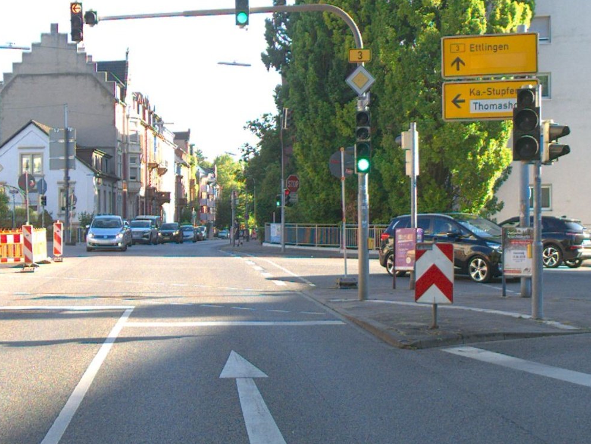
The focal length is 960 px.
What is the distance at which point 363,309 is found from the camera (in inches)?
645

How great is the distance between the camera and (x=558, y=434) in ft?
23.5

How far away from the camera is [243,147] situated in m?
79.3

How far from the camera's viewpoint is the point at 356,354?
11.4m

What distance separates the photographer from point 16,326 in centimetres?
1399

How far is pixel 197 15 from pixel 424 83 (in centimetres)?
3007

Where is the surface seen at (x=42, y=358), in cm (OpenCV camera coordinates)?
(-287, 148, 1081)

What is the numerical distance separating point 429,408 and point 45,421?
3.17 meters

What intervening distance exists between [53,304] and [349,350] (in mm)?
7689

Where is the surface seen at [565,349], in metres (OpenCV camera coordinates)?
(3.28, 1.48, 11.86)

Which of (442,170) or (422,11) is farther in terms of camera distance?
(442,170)

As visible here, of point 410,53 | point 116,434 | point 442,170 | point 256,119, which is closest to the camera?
point 116,434

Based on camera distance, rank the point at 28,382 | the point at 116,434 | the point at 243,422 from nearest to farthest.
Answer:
the point at 116,434 → the point at 243,422 → the point at 28,382

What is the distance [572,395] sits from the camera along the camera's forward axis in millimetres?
8840

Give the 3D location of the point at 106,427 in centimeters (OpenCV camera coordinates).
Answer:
(-144, 148, 725)

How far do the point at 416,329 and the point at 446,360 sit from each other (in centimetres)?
190

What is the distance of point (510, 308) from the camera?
1579cm

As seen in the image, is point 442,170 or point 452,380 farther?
point 442,170

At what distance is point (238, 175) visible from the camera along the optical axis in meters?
75.8

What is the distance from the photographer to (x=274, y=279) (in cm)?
2480

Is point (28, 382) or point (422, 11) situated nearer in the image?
point (28, 382)

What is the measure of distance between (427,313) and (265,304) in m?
3.73

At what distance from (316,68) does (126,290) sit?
27.5 metres
